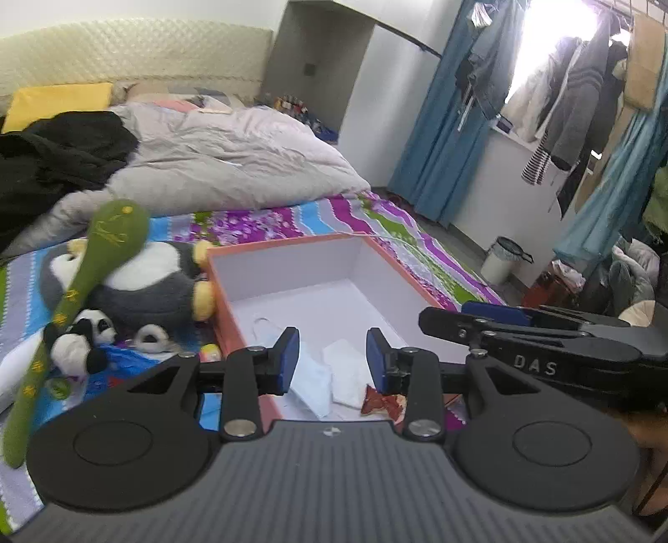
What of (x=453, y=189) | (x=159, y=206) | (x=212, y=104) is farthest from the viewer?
(x=453, y=189)

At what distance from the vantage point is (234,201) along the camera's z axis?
2.287ft

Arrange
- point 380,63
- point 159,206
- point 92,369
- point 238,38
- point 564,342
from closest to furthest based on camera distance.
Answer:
1. point 564,342
2. point 92,369
3. point 159,206
4. point 238,38
5. point 380,63

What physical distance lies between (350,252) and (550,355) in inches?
19.97

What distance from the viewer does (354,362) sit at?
48.5 centimetres

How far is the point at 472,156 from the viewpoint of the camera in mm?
2043

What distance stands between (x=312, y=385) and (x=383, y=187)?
2.386m

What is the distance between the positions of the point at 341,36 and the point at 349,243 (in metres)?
1.822

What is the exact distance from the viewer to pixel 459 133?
197.4 centimetres

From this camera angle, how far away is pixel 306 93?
2.017 meters

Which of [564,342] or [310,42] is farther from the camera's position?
[310,42]

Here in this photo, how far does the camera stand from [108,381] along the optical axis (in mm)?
317

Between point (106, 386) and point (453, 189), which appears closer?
point (106, 386)

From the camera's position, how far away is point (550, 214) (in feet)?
5.777

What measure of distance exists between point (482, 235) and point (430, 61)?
1.398 meters

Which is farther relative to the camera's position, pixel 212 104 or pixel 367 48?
pixel 367 48

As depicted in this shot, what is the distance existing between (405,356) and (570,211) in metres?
1.498

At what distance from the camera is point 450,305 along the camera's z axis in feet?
2.118

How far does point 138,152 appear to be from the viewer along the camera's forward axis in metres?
0.735

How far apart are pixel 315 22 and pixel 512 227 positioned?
201.9 centimetres

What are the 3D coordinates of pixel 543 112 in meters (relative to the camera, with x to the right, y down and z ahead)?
(1.044, -0.745, 1.152)

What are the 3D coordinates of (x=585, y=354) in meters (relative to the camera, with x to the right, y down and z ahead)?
(0.111, 0.041, 0.100)

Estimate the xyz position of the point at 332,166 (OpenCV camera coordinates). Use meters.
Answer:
(-0.003, -0.358, 1.122)
